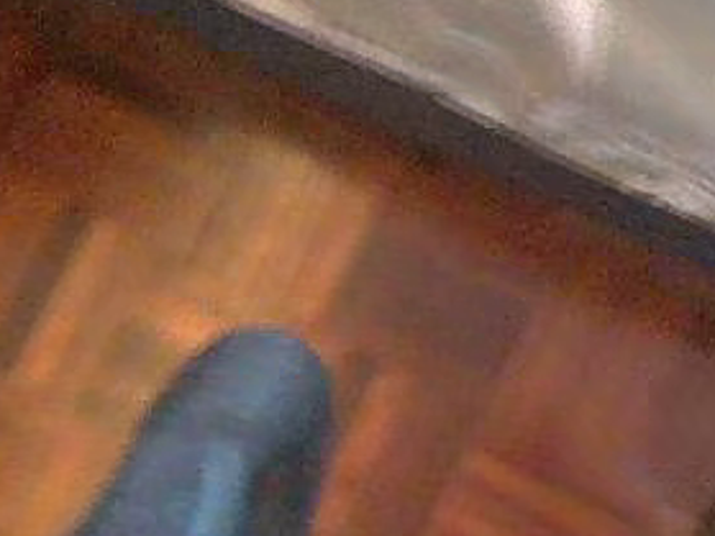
Estimate the camera's range to the spot at pixel (x=193, y=201). Roughly is fine. Write numbers in words. Answer: Seventy-three centimetres
in the picture how much farther away the spot at pixel (x=34, y=275) is than the spot at pixel (x=493, y=83)
Roughly is fine. Write numbers in words. Answer: Thirty-one centimetres
In this picture, how far from the camera is the spot at pixel (x=249, y=344)? Roughly is fine. Write numbers in words. Answer: Ten centimetres
How far away does the spot at pixel (x=362, y=226) sit from the point where this was shot? Roughly is fine. Write numbers in words. Answer: Seventy-one centimetres
Is the spot at pixel (x=167, y=455) farther from the camera than the spot at pixel (x=452, y=26), or is it the other way around? Answer: The spot at pixel (x=452, y=26)
